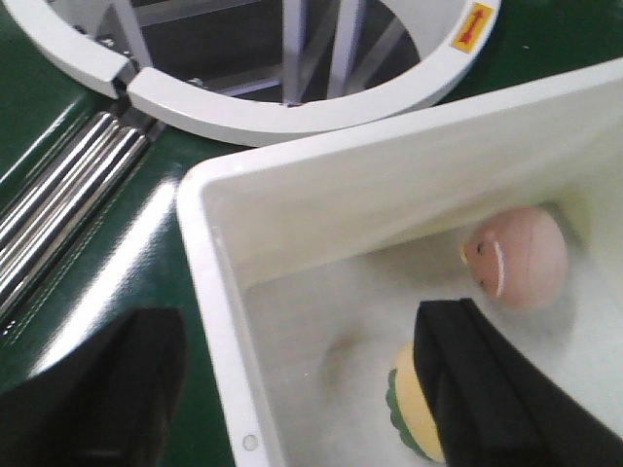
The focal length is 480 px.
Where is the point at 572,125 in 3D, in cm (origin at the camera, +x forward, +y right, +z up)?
(35.6, 20.1, 6.3)

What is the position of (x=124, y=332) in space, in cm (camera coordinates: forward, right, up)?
(9.5, -3.4, -2.4)

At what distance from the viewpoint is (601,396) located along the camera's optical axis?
16.91 inches

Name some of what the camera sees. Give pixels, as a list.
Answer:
- white ring (293, 112)

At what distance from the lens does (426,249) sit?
1.570 feet

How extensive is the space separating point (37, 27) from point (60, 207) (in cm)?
20.3

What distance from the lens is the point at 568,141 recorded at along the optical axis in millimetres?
379

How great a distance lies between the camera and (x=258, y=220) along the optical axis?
328 mm

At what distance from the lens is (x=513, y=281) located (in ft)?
1.164

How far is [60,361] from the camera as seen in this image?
84 millimetres

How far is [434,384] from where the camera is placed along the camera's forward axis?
0.097 meters

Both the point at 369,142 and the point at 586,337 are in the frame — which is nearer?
the point at 369,142

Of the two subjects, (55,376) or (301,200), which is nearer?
(55,376)

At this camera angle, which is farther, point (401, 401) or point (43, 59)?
point (43, 59)

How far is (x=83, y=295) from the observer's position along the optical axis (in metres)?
0.438

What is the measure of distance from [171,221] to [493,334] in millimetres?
407

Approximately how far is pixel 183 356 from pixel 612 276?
0.482 metres

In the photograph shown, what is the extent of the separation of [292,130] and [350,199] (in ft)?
0.433
